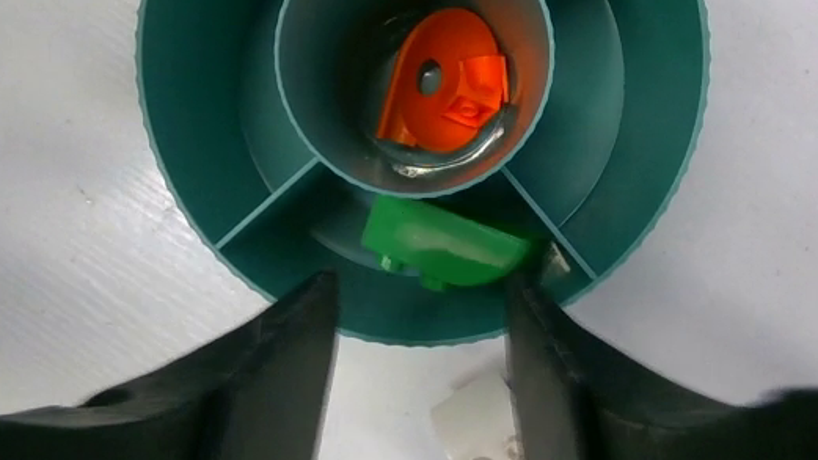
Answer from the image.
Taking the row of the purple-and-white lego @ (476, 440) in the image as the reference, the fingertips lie above it.
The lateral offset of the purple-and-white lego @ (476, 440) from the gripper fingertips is 0.02m right.
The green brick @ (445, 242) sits 0.05m from the gripper's fingertips.
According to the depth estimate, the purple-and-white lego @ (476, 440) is 0.23m from the camera.
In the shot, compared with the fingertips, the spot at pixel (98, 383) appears lower.
